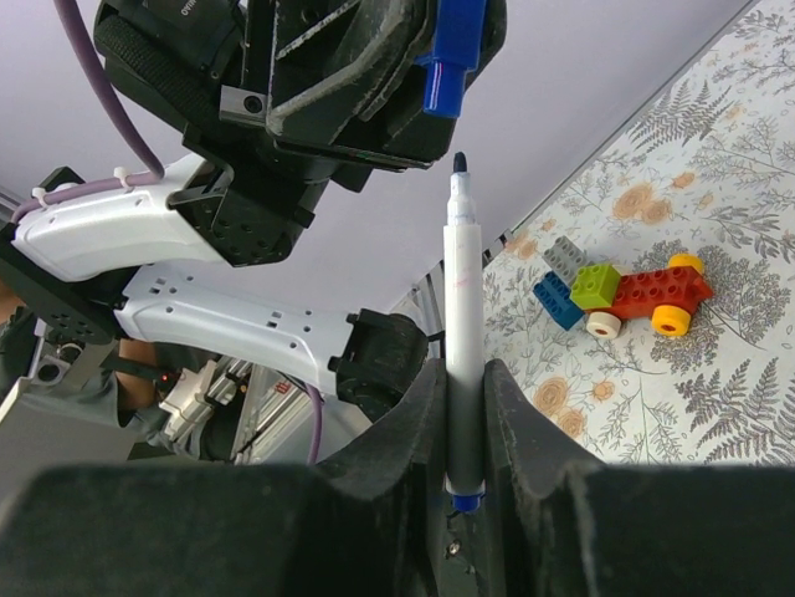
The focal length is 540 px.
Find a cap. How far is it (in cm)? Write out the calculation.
Position in the image: (452, 50)
Opposite edges: (430, 52), (478, 61)
Size in pixels = √((478 - 430)² + (61 - 52)²) = 49 px
Physical size ≈ 1.1 cm
Distance from the camera = focal length · physical size / size in pixels = 540 · 1.1 / 49 = 12.1 cm
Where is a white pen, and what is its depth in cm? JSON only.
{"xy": [462, 311], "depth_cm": 12.8}
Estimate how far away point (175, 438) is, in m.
1.359
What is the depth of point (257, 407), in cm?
105.4
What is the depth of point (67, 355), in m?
0.740
